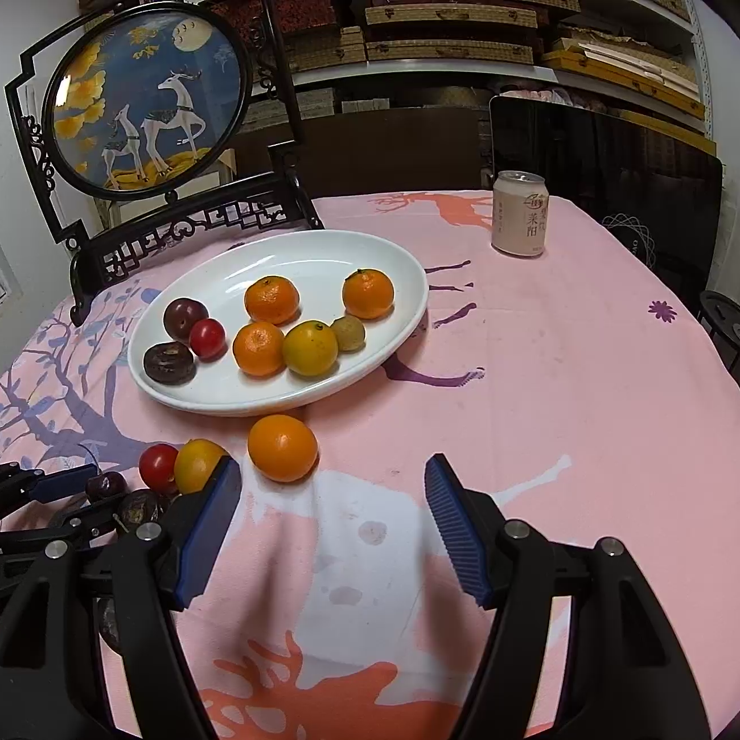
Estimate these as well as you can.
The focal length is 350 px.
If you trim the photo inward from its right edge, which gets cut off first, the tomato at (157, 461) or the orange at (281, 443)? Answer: the orange
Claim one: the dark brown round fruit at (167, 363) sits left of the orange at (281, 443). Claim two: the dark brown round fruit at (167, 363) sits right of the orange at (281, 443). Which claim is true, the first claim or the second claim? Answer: the first claim
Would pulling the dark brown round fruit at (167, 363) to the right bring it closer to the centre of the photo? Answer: yes
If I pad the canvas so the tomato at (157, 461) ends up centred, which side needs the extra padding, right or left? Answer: left
